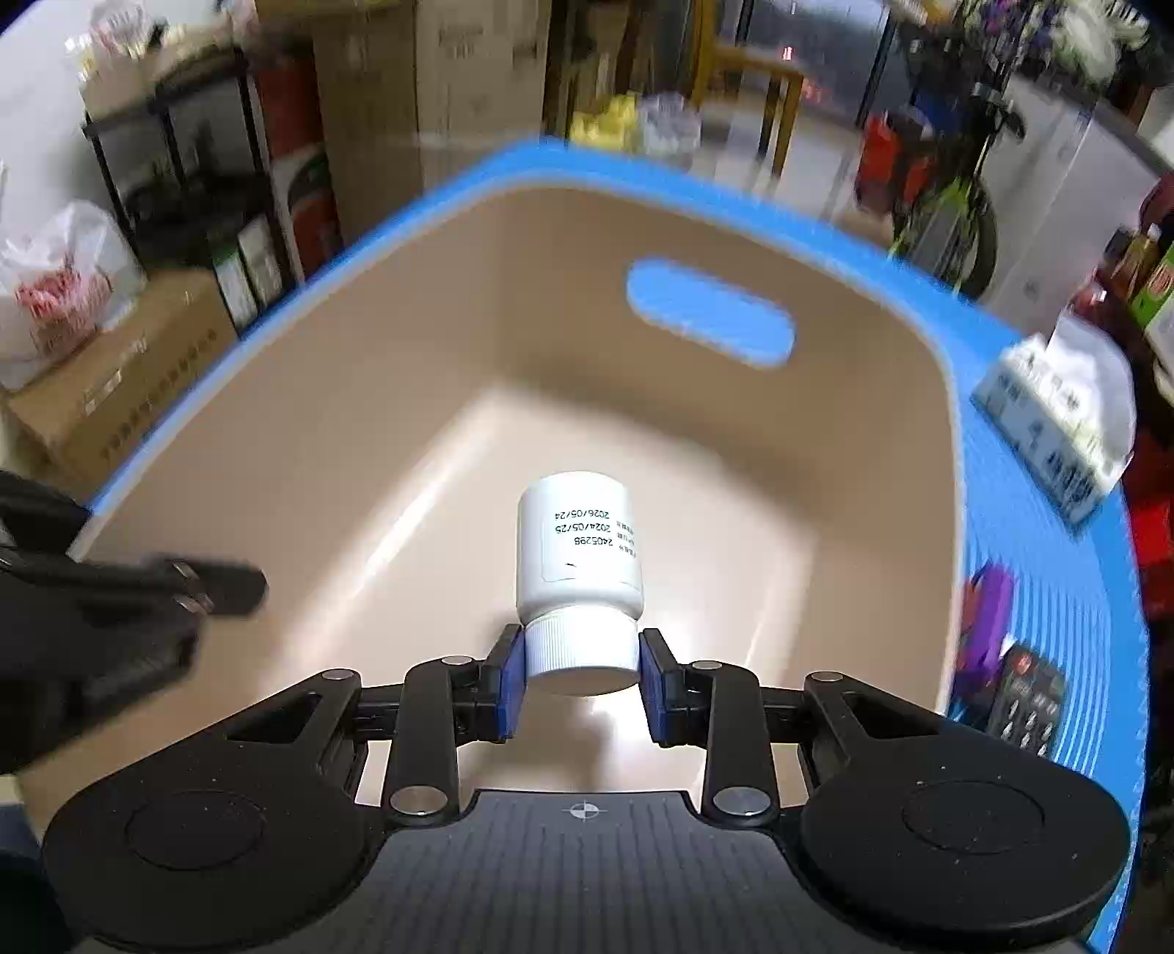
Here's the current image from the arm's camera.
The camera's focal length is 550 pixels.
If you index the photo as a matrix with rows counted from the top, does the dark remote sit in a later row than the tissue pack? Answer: yes
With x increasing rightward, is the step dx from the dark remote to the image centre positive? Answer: no
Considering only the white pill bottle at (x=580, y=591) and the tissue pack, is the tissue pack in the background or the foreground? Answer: the background
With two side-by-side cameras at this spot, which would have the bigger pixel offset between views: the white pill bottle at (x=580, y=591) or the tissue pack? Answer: the white pill bottle
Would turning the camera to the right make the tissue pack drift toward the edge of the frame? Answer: no
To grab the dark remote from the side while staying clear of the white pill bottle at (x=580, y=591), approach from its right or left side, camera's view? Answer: right
